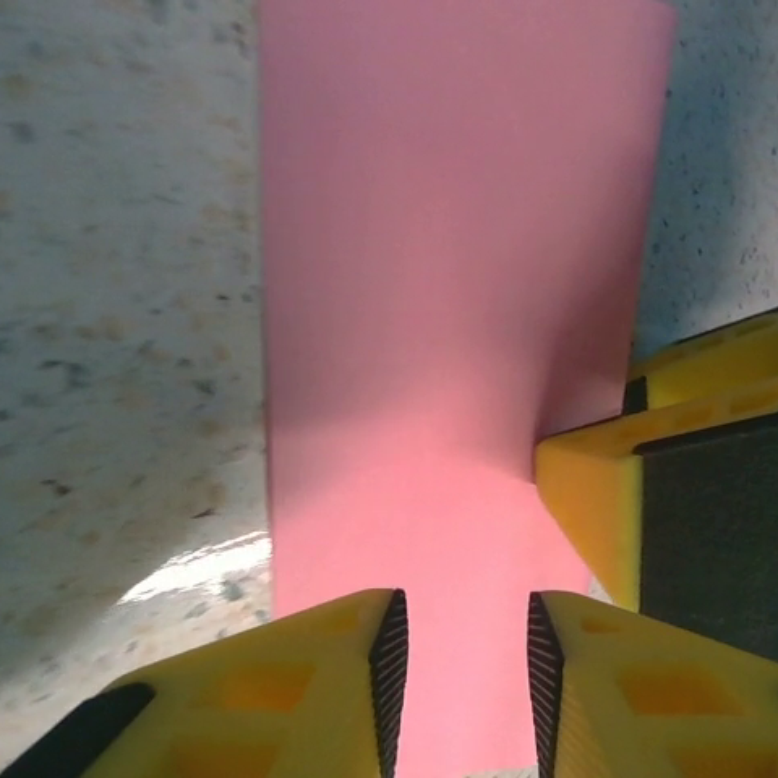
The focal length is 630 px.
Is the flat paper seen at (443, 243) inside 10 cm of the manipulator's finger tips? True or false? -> true
